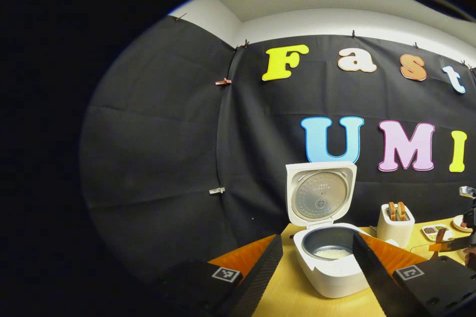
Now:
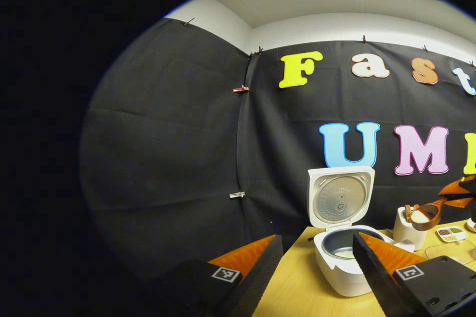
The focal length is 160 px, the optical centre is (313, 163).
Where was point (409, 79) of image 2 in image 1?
[397, 75]
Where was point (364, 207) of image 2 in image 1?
[346, 205]
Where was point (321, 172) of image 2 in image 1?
[300, 168]
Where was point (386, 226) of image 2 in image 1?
[369, 224]
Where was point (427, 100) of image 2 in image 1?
[414, 96]
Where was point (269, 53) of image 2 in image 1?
[255, 46]
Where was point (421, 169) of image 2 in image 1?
[405, 166]
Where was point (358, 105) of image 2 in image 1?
[343, 99]
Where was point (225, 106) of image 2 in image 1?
[206, 99]
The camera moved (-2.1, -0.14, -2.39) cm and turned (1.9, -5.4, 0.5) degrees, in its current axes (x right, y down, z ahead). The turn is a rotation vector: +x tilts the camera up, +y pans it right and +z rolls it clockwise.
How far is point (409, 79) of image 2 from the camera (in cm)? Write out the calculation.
In image 1: (397, 75)
Lens distortion: too large to triangulate
Estimated depth ~ 71.9 cm
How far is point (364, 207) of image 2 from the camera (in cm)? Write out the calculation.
In image 1: (346, 205)
Lens distortion: too large to triangulate
Estimated depth ~ 58.9 cm
